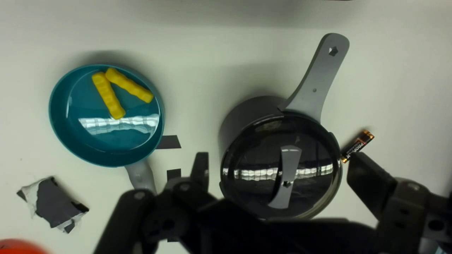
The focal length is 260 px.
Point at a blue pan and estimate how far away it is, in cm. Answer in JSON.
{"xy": [112, 142], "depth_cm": 30.0}
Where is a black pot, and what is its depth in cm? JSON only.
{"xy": [281, 173], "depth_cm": 22.8}
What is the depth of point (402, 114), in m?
0.33
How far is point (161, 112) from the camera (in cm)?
27.4
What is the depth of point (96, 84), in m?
0.27
